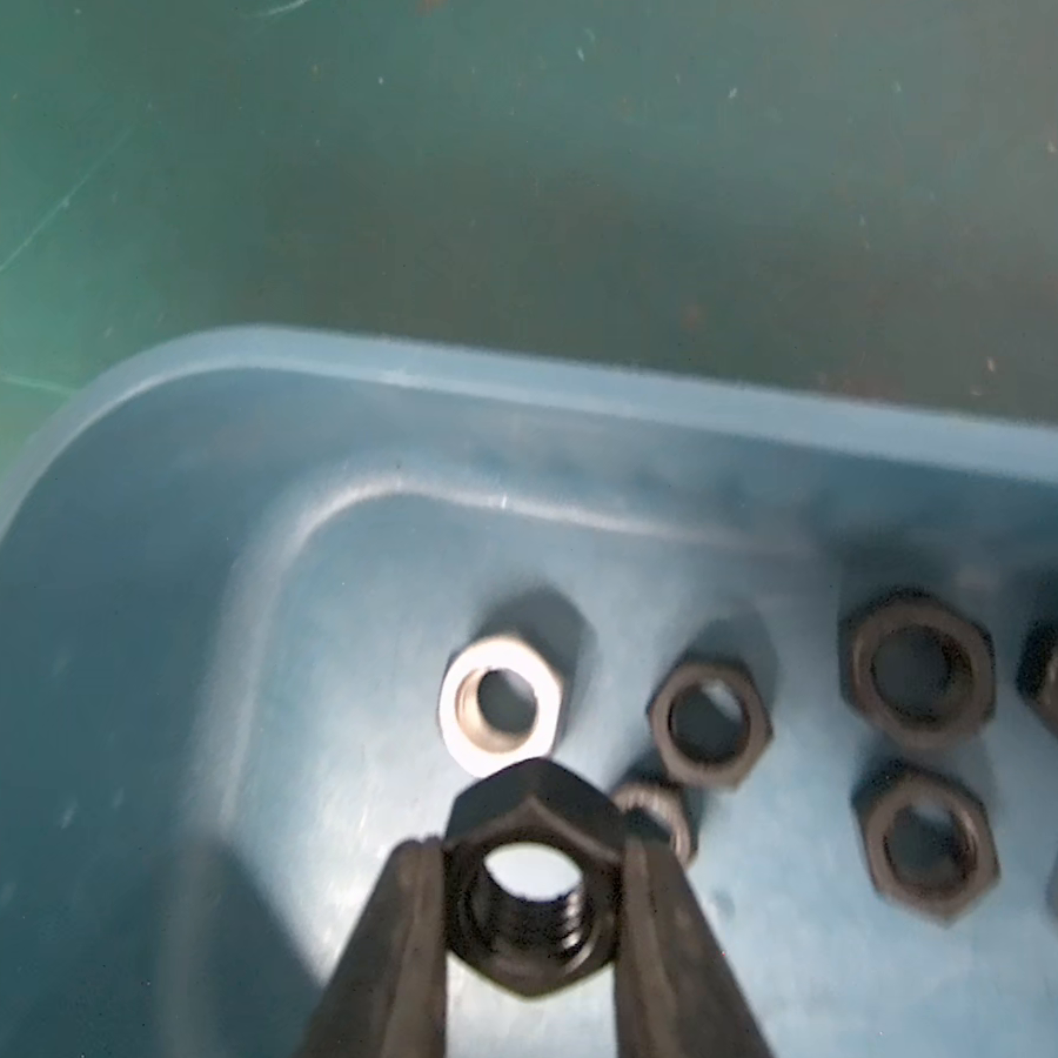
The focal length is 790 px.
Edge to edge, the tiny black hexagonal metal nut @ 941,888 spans 2.1 centimetres.
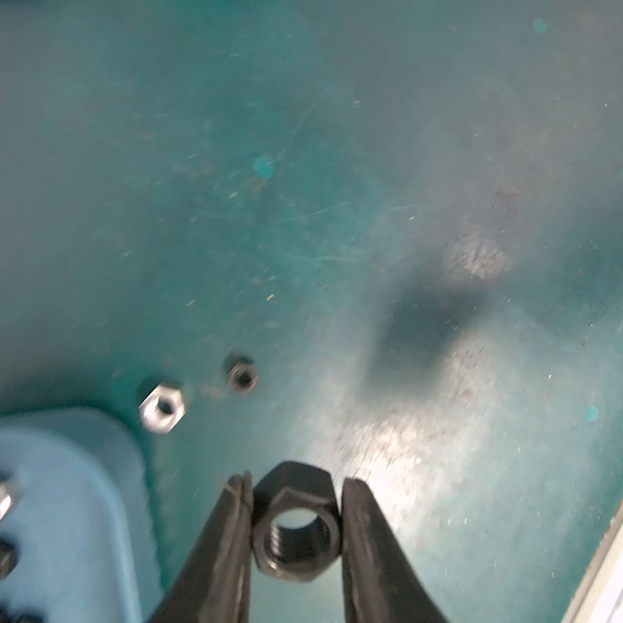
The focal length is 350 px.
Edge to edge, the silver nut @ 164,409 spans 3.0 centimetres.
